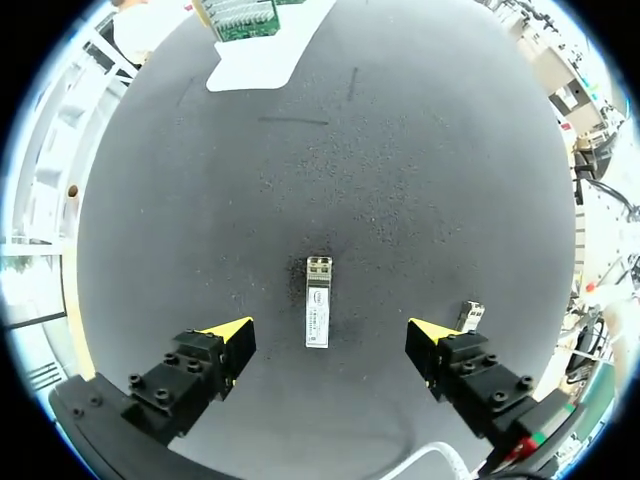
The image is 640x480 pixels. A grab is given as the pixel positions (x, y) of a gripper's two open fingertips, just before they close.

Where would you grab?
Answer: [[288, 302], [348, 304]]

